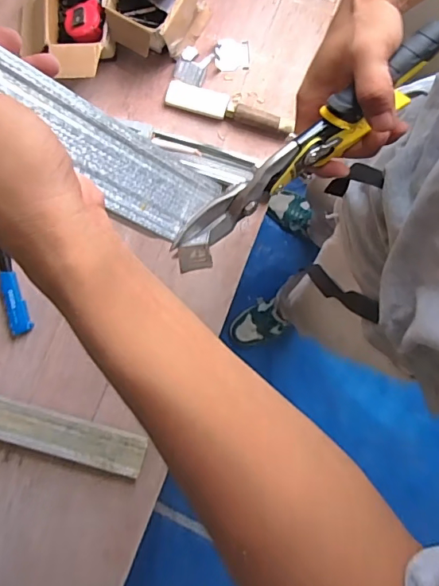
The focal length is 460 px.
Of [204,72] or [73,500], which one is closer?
[204,72]

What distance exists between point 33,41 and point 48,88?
69.0 centimetres

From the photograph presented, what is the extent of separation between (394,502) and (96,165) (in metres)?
1.351

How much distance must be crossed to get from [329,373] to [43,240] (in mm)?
1348

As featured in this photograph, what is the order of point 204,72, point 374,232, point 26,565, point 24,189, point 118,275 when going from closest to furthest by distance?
point 24,189
point 118,275
point 374,232
point 204,72
point 26,565

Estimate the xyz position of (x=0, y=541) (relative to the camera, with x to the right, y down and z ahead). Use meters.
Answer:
(-0.323, 0.321, 0.839)

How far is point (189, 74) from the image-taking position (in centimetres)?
71.3

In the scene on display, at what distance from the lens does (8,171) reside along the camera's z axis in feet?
0.578

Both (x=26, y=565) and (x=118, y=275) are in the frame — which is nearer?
(x=118, y=275)

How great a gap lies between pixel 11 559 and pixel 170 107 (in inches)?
28.14

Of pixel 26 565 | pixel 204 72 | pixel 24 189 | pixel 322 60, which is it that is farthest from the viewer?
pixel 26 565

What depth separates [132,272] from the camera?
219 mm

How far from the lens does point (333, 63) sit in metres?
0.286

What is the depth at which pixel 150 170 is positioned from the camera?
27.0 cm

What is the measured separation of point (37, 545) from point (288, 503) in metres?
0.713

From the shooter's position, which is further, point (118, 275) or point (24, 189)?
point (118, 275)

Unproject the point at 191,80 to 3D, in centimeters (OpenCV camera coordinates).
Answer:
(-5.0, -37.7, 71.8)

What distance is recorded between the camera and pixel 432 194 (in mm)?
378

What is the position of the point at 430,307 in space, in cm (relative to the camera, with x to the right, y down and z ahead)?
(18.0, -0.2, 41.6)

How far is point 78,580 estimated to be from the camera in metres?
0.846

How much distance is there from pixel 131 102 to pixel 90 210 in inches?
23.45

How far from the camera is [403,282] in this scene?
1.492 feet

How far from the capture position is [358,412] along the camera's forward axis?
4.760 ft
